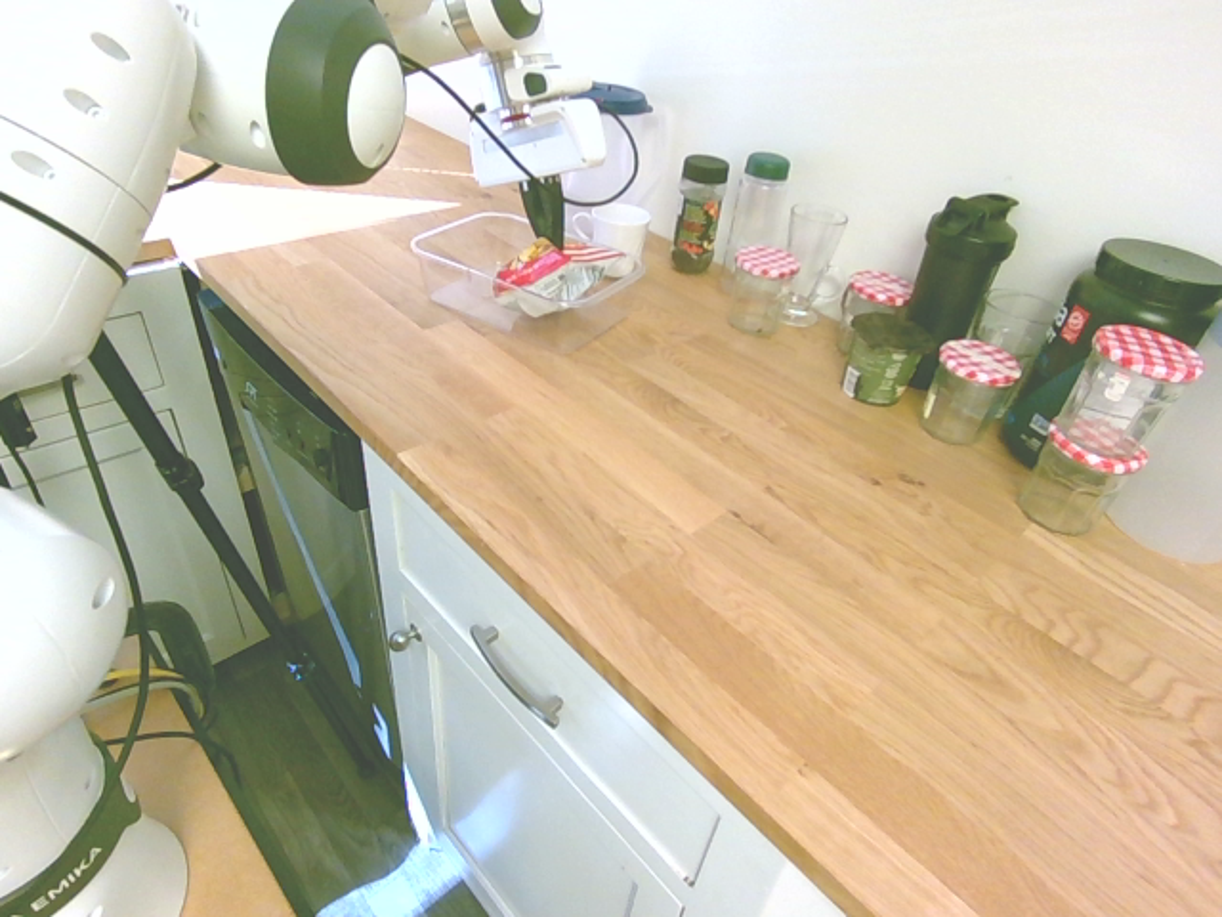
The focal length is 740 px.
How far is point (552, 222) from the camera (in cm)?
89.4
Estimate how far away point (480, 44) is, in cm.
74.7
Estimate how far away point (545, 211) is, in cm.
88.7
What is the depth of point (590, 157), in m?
0.813
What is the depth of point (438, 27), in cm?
72.9
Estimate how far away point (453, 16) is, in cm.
71.8
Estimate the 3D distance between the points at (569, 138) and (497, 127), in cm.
12.1
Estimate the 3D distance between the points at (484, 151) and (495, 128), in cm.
3.7
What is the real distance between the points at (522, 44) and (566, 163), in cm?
12.8
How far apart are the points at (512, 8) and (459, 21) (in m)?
0.054
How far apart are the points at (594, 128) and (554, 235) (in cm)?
13.7
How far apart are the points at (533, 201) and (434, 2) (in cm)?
23.4
